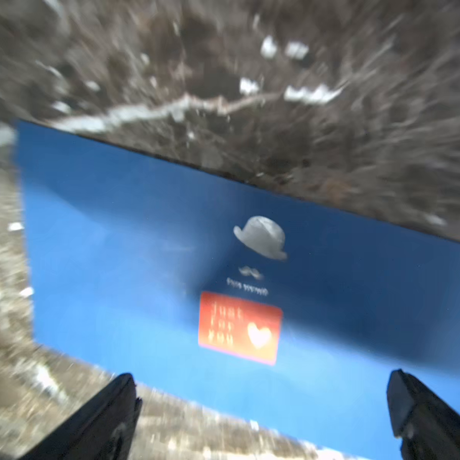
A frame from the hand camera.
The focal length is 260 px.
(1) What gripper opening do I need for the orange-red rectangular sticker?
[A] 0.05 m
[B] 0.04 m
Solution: [B]
